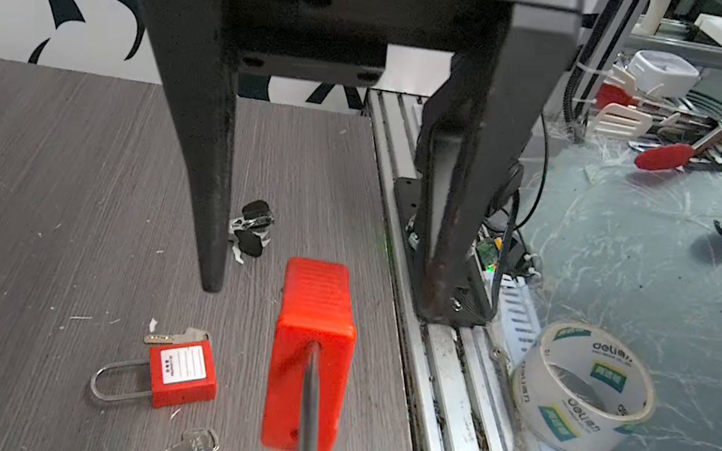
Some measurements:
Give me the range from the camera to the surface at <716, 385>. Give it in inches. 19.3 inches
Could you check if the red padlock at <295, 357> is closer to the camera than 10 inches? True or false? true
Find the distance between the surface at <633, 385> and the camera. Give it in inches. 16.4 inches
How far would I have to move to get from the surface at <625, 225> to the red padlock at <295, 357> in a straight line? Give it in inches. 24.3 inches
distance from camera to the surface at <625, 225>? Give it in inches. 25.6 inches
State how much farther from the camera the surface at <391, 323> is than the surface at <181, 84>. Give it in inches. 13.2 inches
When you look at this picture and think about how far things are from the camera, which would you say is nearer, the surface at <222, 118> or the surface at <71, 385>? the surface at <222, 118>
